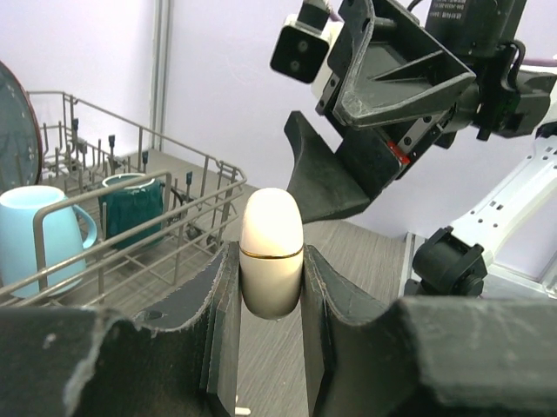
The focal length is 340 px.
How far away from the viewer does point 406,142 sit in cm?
22.8

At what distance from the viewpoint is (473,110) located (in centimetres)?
28.4

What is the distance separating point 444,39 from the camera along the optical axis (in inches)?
9.95

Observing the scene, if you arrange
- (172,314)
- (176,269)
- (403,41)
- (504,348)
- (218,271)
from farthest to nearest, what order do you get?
(176,269), (403,41), (218,271), (172,314), (504,348)

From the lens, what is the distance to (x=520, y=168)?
1.516 ft

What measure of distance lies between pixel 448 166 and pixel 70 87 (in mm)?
799

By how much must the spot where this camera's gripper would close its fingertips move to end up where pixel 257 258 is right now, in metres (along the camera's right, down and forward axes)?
(-0.004, -0.002, -0.034)

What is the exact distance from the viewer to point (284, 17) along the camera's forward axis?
73.3 cm

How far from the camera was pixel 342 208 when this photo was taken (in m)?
0.23

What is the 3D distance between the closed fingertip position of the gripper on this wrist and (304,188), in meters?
0.09

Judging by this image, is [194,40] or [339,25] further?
[194,40]

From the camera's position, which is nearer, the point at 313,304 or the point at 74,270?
the point at 313,304

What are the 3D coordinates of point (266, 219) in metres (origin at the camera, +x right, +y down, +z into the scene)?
(-0.004, 0.003, 0.116)

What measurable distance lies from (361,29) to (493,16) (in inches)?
4.60

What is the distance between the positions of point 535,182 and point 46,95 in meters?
0.83

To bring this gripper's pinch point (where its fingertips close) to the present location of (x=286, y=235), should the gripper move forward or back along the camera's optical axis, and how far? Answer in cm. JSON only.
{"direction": "back", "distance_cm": 3.2}

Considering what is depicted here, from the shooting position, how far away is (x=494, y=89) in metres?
0.28

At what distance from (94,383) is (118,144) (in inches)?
36.66

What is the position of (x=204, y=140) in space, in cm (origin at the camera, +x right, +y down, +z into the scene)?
(-20.2, -18.7, 91.4)

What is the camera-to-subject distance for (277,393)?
37.1 centimetres

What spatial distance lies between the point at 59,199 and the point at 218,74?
58.5cm

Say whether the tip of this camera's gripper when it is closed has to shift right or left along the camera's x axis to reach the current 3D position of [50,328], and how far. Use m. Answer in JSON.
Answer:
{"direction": "left", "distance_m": 0.019}

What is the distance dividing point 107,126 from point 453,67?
82.0 cm

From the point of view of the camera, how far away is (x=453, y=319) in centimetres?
3.3

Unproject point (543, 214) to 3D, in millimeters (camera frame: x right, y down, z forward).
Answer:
(530, 8, 677)

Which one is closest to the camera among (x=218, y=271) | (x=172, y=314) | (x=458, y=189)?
(x=172, y=314)

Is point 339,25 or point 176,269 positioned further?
point 176,269
